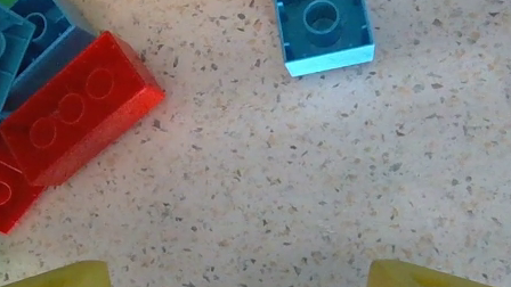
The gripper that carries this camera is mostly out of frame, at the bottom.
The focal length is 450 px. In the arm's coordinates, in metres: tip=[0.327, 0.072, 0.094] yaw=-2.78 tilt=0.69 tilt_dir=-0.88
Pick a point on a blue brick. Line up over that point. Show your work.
Blue brick: pixel (324, 22)
Going straight down, the gripper lands at: (292, 245)
Offset right in the picture ≈ 0.017 m
Offset up in the picture ≈ 0.084 m
Picture right, in the arm's axes = (cos(yaw), sin(yaw)) = (cos(-2.78), sin(-2.78)) = (-0.935, -0.354)
Picture up, in the arm's axes = (-sin(yaw), cos(yaw)) = (0.354, -0.935)
Move = offset right · picture right + offset up · picture up = 0.017 · (-0.935, -0.354) + 0.084 · (0.354, -0.935) = (0.014, -0.085) m
Target = tip + move = (0.327, 0.072) + (0.014, -0.085) = (0.341, -0.013) m
Distance to move = √(0.014² + (-0.085)²) = 0.086 m
Lined up before the move (within 0.02 m)? 0.086 ≥ 0.02, so no
